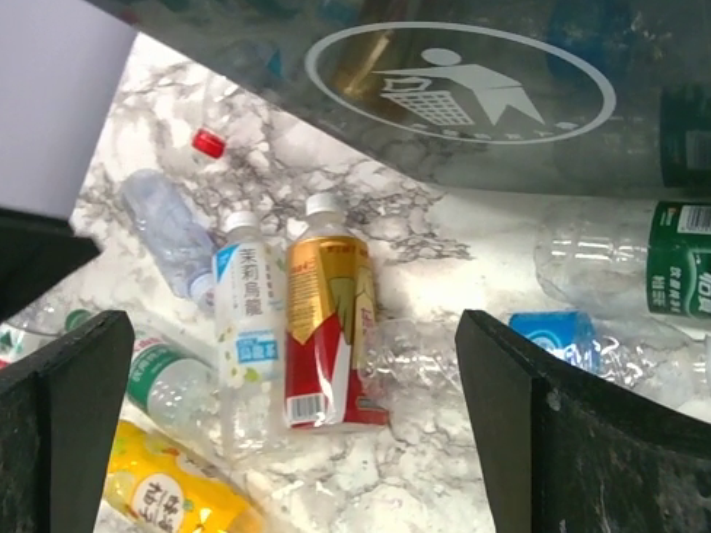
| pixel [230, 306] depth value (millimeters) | 502 |
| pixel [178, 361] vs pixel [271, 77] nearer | pixel [271, 77] |
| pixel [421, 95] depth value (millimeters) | 286 |
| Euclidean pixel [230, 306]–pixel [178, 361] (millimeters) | 86 |
